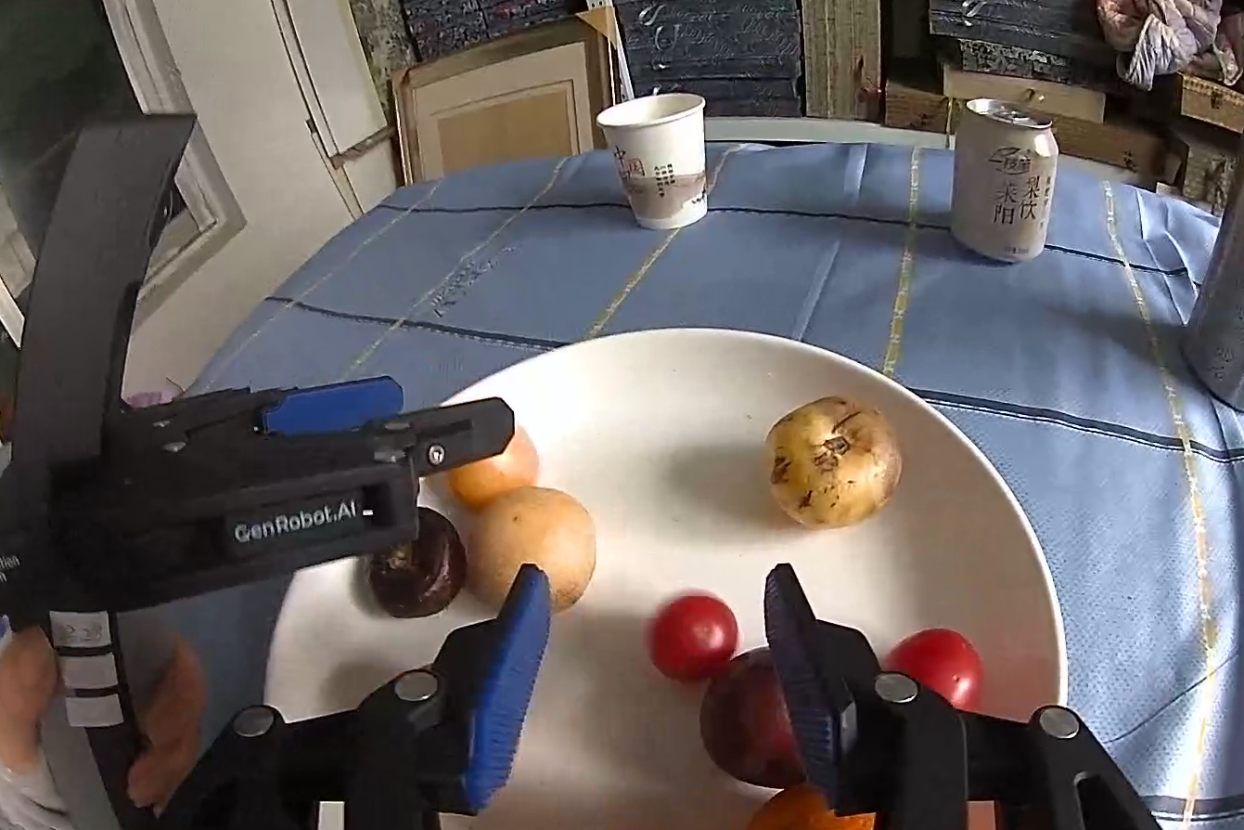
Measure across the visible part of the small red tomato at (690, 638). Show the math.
Real size ≈ 2.5 cm
Endpoints: (659, 670), (725, 604)
Apparent size = √((725 − 659)² + (670 − 604)²) = 93 px
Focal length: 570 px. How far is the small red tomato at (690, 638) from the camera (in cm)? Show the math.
Depth = focal length × real size ÷ apparent size = 570 × 2.5 ÷ 93 = 15.3 cm
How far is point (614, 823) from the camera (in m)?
0.14
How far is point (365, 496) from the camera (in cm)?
10.9
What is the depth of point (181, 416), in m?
0.14
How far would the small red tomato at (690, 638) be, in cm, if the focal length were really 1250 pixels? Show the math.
Depth = focal length × real size ÷ apparent size = 1250 × 2.5 ÷ 93 = 33.6 cm
